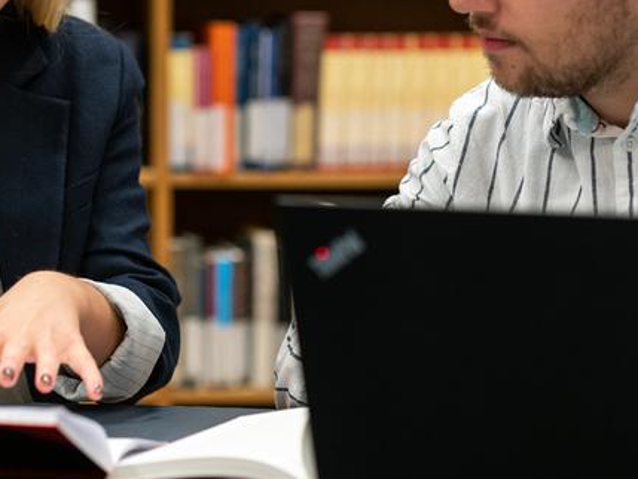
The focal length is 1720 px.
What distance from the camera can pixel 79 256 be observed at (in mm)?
1907

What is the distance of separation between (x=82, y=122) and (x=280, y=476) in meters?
0.78

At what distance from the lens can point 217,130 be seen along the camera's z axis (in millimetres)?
3326

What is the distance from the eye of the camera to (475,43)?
132 inches

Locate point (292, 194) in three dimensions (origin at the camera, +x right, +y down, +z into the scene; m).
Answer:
(-0.05, -0.09, 3.51)

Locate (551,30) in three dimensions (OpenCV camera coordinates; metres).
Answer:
(0.20, -0.18, 1.52)

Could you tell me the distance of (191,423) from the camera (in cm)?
149

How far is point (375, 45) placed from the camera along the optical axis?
3.36m

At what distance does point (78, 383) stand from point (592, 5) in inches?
24.1

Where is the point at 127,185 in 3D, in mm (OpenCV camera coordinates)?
(-218, -61, 1954)

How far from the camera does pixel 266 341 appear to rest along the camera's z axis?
3391mm

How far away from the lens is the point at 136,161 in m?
1.98

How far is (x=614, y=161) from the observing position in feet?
5.45

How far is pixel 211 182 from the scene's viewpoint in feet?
10.9
